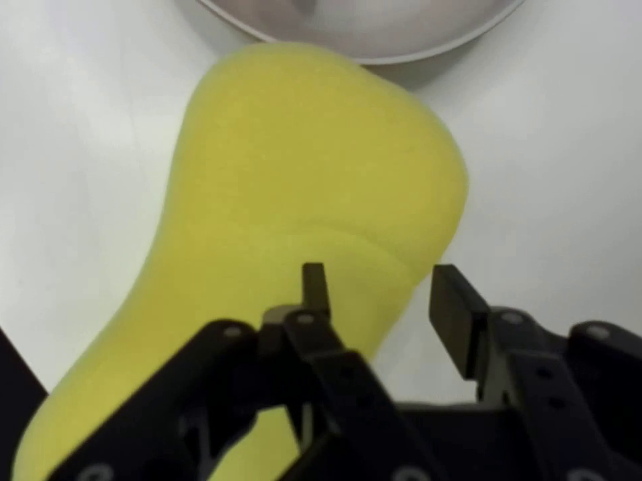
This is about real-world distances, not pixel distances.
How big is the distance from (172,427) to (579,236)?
28.0cm

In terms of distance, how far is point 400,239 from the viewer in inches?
7.12

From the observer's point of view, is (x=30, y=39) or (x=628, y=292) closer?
(x=30, y=39)

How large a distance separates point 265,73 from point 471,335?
4.33 inches

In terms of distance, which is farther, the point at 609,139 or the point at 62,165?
the point at 609,139

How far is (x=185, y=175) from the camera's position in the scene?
0.17m

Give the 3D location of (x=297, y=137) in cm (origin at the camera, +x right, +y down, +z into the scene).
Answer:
(-0.8, -3.6, 17.3)

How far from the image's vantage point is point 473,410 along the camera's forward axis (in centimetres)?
9.8

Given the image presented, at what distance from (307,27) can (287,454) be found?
200 millimetres

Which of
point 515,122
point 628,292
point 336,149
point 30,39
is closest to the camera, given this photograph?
point 336,149

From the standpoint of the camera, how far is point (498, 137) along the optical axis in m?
0.28

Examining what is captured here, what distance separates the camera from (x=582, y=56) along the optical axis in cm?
29.0

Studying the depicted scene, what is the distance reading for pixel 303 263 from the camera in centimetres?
17.4

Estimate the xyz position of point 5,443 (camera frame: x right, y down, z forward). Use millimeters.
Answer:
(-339, 218, 509)

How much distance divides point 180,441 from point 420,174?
0.13 meters

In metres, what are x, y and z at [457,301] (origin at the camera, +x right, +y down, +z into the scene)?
(0.041, 0.018, 0.149)

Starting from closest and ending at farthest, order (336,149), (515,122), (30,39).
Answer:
(336,149) → (30,39) → (515,122)

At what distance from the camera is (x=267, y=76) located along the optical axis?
172mm

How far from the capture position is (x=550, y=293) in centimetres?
29.8

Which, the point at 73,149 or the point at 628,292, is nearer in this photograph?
the point at 73,149

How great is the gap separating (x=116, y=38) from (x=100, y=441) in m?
0.22

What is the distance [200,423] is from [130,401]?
14mm

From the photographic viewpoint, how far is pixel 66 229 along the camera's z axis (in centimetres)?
24.0
